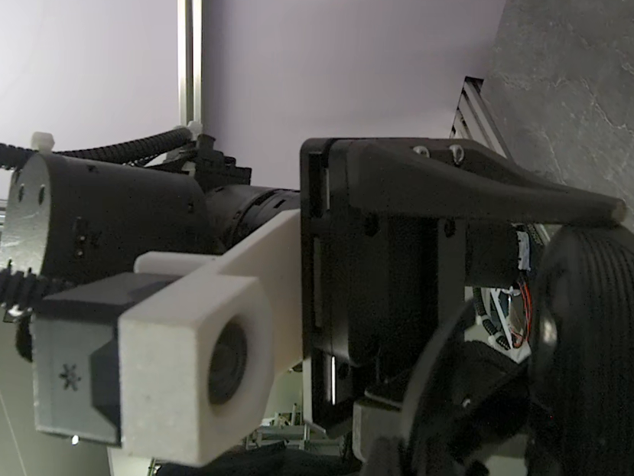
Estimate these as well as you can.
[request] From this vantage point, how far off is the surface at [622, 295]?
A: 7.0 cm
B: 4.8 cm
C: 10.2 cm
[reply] C: 10.2 cm
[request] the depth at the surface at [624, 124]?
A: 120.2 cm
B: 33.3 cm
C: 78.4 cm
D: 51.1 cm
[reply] B: 33.3 cm
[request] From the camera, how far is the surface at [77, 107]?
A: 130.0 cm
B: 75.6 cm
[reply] B: 75.6 cm
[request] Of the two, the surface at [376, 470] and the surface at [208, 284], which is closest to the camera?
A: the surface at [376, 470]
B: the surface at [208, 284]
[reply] A: the surface at [376, 470]
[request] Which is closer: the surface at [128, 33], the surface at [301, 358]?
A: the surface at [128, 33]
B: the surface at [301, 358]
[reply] B: the surface at [301, 358]
